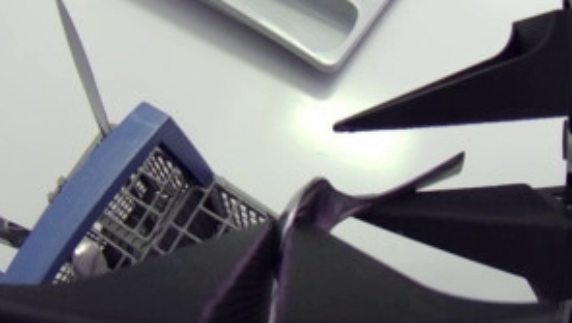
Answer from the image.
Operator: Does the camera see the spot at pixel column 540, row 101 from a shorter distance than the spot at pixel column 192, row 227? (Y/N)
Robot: Y
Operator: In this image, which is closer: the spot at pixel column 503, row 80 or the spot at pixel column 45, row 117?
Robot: the spot at pixel column 503, row 80
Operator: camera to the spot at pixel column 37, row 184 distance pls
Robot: 0.382 m
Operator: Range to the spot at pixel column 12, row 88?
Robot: 0.423 m
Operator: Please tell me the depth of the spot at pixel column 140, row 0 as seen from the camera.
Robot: 0.470 m
